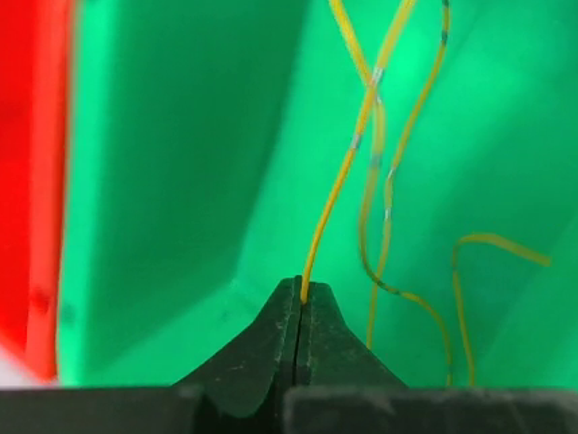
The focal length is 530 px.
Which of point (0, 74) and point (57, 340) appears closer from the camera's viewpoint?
point (57, 340)

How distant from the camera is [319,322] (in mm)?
106

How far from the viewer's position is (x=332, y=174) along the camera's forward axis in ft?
0.591

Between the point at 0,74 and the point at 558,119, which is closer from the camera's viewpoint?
the point at 558,119

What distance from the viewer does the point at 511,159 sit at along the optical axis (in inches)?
5.67

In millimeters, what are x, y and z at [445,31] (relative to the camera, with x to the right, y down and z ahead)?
(43, -50, 142)

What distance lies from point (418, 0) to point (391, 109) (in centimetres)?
3.2

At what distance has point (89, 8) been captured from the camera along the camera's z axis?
113 millimetres

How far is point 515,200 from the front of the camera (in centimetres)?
14.8

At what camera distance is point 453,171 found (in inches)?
6.09

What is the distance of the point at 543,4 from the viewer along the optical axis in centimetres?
12.9

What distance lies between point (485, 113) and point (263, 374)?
10.0 cm

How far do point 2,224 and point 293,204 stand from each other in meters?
0.121

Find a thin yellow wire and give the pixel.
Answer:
[357, 142]

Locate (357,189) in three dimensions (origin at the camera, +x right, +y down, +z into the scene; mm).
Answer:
(23, -9, 178)

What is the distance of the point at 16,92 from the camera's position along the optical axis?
8.92 inches

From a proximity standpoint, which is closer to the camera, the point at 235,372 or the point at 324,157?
the point at 235,372

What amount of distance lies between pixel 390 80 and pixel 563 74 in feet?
0.160
